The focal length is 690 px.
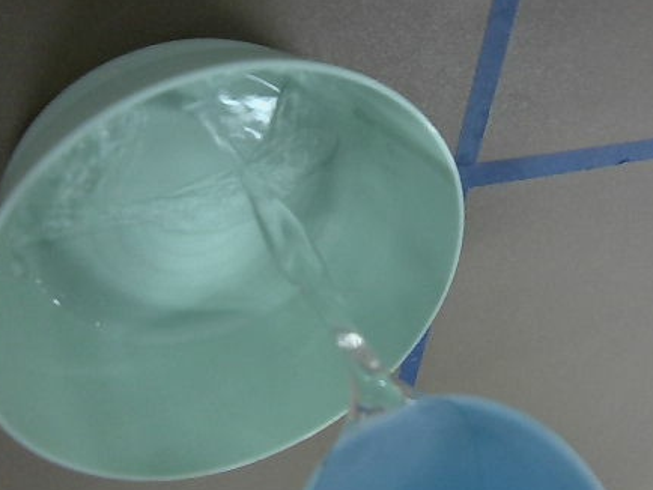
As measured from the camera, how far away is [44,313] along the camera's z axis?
181mm

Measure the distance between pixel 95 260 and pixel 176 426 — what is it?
51 mm

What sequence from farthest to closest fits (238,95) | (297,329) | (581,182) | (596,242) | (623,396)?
1. (623,396)
2. (596,242)
3. (581,182)
4. (297,329)
5. (238,95)

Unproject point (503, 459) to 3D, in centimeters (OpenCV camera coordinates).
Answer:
(4.0, 4.8, 15.2)

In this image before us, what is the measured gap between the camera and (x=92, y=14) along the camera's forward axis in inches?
6.23

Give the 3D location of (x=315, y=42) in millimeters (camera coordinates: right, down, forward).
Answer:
(-3, -53, 184)

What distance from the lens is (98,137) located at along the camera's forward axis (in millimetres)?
170

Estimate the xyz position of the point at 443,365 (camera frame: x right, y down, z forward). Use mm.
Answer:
(50, 52, 296)

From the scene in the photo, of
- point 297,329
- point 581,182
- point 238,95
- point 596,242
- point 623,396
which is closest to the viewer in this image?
point 238,95

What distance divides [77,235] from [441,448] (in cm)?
10.4

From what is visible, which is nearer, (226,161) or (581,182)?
(226,161)

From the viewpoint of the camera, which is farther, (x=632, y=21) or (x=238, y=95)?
(x=632, y=21)

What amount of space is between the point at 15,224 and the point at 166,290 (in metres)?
0.046

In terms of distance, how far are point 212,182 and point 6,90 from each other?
53mm

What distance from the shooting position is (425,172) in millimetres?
176

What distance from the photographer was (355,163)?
197 mm

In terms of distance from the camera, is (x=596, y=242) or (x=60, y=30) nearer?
(x=60, y=30)

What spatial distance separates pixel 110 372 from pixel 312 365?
57 mm

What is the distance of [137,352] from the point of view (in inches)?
7.99

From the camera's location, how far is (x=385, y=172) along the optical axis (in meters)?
0.189

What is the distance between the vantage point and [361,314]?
0.690ft

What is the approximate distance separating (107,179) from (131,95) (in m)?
0.054

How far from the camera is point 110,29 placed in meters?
0.161
